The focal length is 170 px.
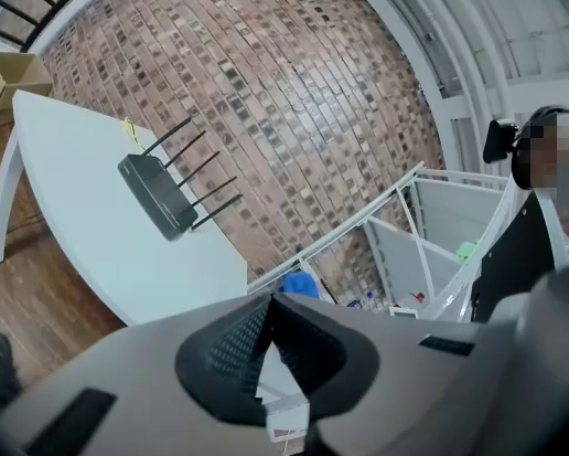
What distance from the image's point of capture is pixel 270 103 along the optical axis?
2.186ft

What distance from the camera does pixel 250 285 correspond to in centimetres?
90.6

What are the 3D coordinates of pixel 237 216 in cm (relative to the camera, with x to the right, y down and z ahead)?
(-23.7, -5.4, 81.8)

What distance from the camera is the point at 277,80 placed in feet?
2.070

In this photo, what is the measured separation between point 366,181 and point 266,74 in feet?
2.641

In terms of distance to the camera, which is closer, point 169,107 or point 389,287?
point 169,107

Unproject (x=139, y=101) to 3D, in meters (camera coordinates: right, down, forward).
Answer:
(-0.713, -0.608, 0.504)

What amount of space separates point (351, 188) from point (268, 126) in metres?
0.566

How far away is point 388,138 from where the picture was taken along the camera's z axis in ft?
2.827

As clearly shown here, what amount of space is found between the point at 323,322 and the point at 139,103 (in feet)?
3.491

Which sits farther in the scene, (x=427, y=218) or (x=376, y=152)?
(x=427, y=218)

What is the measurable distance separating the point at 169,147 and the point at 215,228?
0.455m

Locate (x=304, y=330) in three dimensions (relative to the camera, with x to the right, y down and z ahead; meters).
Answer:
(0.011, 0.052, 0.078)

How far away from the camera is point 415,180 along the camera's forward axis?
3.002 feet

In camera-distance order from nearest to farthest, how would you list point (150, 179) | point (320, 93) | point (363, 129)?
point (150, 179), point (320, 93), point (363, 129)

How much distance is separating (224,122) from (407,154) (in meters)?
1.156

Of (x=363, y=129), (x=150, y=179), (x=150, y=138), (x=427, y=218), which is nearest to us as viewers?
(x=150, y=179)

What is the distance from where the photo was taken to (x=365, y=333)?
0.192ft

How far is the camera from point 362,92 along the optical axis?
2.406ft

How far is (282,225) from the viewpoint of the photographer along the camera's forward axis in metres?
0.890

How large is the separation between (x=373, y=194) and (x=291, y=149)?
581 millimetres

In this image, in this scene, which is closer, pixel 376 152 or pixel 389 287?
pixel 376 152

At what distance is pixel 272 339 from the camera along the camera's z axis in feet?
0.364
